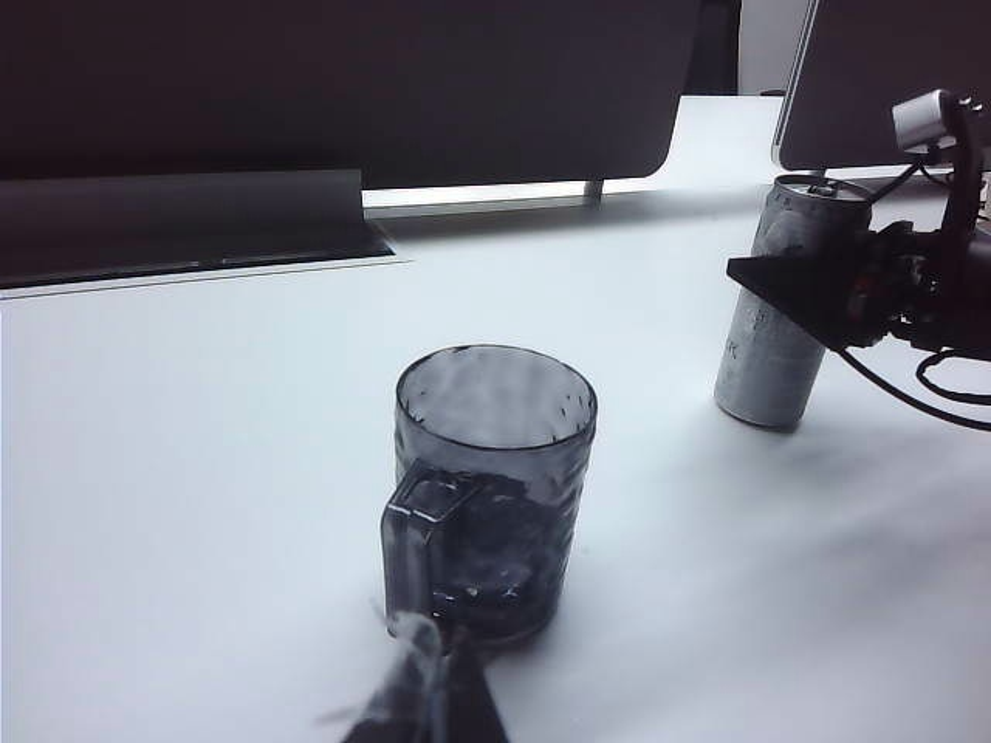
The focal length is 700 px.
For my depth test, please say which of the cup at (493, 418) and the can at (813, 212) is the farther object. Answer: Probably the can.
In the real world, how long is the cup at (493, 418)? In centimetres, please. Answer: I'd guess 11 centimetres.
